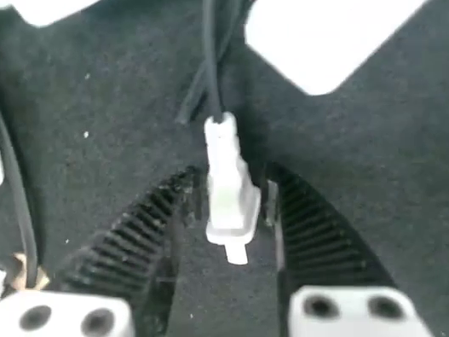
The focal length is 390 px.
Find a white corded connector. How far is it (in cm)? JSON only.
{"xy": [233, 197], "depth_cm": 11.7}
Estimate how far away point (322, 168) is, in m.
0.122
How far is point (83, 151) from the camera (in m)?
0.130
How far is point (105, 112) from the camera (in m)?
0.122
